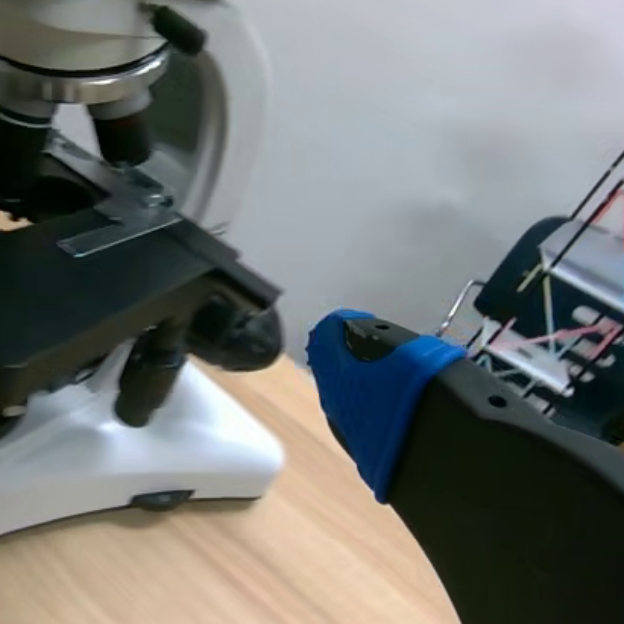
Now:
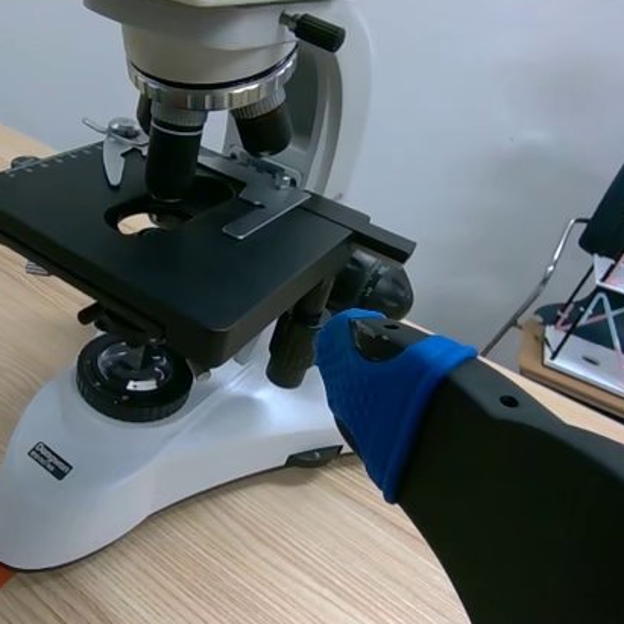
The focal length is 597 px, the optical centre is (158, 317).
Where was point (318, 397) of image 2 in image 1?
[176, 435]
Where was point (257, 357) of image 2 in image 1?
[108, 387]
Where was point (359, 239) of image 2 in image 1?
[220, 277]
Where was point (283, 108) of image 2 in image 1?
[146, 114]
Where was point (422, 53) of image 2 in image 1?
[358, 99]
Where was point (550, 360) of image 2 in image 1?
hidden
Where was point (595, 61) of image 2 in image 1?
[510, 137]
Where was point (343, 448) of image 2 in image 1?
[197, 492]
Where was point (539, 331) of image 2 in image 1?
hidden
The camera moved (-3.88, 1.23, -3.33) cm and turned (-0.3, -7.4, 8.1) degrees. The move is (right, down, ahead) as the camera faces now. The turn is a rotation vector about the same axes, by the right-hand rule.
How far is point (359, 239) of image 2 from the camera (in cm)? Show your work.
Match in image 1: (220, 277)
Lens distortion: small
Without the rotation = (220, 277) rotated by (0.3, 7.4, -8.1) degrees = (293, 259)
Disparity in x = 293 - 359 = -66 px
Pixels from centre = 293 - 158 = 135 px
Depth = (focal length * move right - pixels from centre * move ahead) / disparity = (597 * (-3.88) - 135 * (-3.33)) / (-66) = (-2316.36 - (-449.55)) / (-66) = -1866.81 / (-66) = 28.3 cm
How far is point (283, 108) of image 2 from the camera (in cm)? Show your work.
Match in image 1: (146, 114)
Lens distortion: small
Without the rotation = (146, 114) rotated by (0.3, 7.4, -8.1) degrees = (194, 108)
Disparity in x = 194 - 283 = -89 px
Pixels from centre = 194 - 158 = 36 px
Depth = (focal length * move right - pixels from centre * move ahead) / disparity = (597 * (-3.88) - 36 * (-3.33)) / (-89) = (-2316.36 - (-119.88)) / (-89) = -2196.48 / (-89) = 24.7 cm
